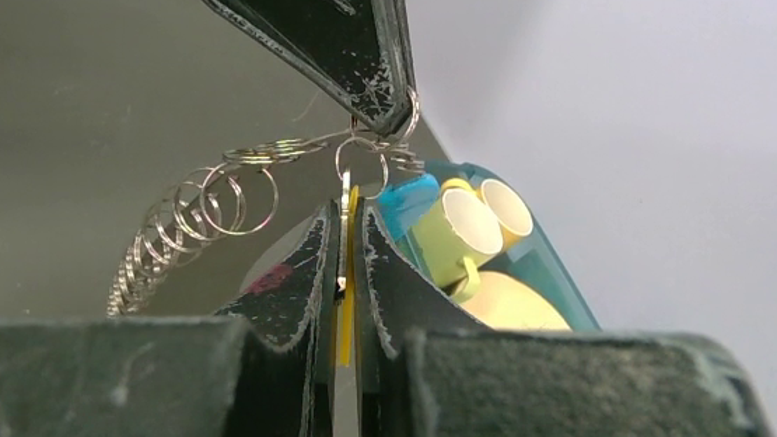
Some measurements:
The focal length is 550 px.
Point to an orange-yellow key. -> column 350, row 222
